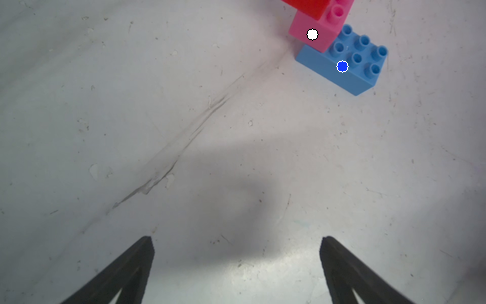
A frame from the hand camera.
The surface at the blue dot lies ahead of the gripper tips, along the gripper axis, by 8.4 centimetres.
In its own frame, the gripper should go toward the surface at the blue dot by 8.1 centimetres right and 8.2 centimetres up.
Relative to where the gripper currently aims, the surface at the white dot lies 5.3 centimetres right and 10.2 centimetres up.
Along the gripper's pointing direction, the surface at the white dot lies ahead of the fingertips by 8.2 centimetres.
